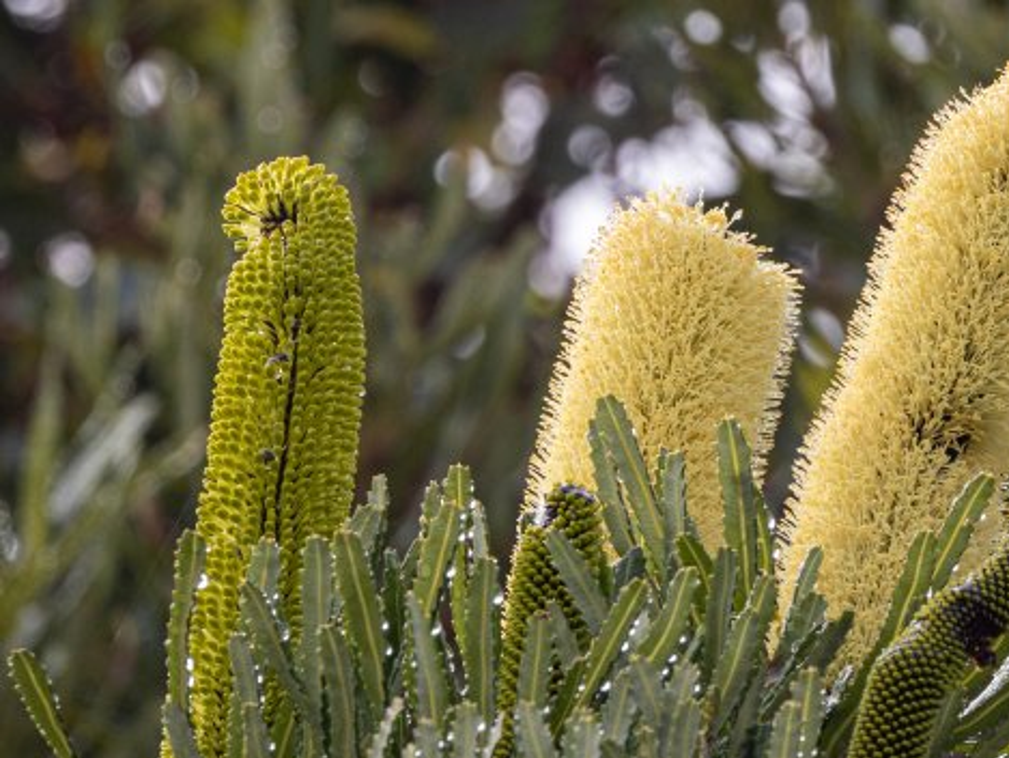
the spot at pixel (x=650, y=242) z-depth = 113 centimetres
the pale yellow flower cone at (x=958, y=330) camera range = 109 centimetres
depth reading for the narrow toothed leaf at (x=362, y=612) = 101 centimetres
